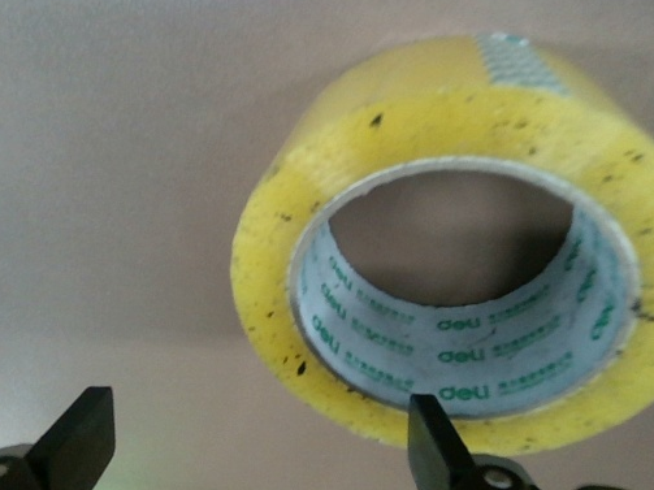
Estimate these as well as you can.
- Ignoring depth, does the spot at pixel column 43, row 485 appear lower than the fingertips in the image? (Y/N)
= Y
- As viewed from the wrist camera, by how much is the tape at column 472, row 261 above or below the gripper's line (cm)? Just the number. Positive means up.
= 5.0
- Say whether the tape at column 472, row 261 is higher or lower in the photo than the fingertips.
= higher
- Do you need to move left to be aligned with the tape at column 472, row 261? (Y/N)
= N
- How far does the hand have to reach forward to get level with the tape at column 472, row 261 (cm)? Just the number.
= 0.8
